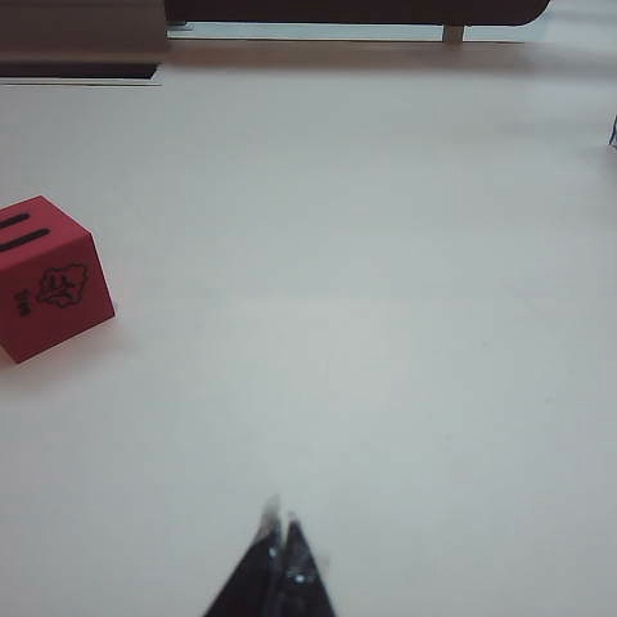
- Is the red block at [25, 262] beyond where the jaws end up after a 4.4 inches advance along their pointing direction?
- Yes.
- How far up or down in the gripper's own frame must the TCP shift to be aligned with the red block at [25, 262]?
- Down by 3 centimeters.
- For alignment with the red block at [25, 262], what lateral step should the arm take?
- Left by 13 centimeters.
